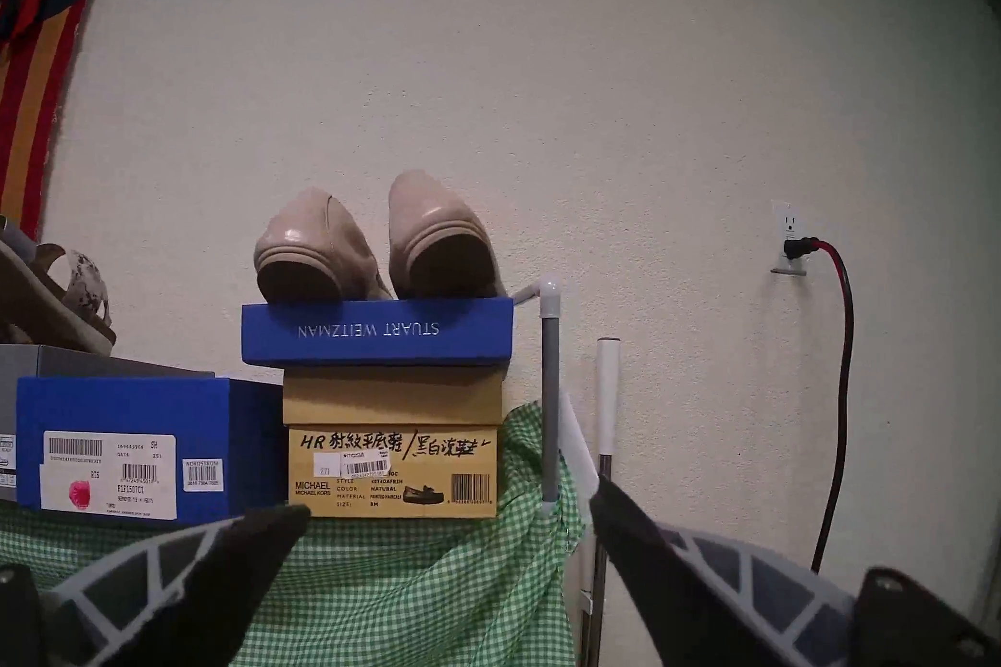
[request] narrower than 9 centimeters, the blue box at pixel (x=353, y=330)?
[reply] yes
